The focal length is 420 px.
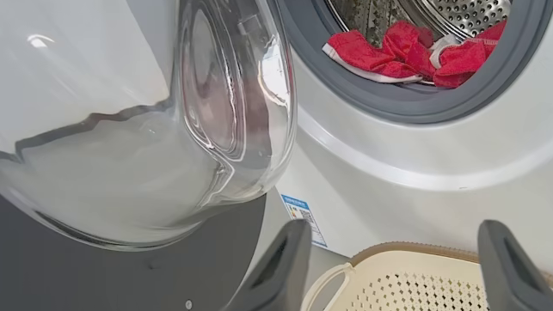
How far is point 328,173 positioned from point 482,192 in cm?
23.3

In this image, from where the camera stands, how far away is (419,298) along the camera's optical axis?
1.765ft

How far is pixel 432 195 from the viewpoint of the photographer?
1.511 feet

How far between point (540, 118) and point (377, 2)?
0.40 meters

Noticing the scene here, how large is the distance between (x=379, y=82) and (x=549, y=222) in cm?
24.4

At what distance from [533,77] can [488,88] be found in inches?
1.62

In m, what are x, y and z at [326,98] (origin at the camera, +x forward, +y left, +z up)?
(0.526, -0.061, 0.070)

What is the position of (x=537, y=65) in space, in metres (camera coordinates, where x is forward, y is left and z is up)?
(0.310, -0.211, 0.075)

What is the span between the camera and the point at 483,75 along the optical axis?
0.35 meters

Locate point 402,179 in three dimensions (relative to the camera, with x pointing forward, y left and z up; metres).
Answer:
(0.488, -0.148, -0.029)

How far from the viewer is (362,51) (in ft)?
1.63

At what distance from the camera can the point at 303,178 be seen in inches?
25.40

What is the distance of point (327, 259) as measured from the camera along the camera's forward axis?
0.74 meters

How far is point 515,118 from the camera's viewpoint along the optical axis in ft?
1.14

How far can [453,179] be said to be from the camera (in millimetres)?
434

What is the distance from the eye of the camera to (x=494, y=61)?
334 mm

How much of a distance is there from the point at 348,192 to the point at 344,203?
0.03 meters
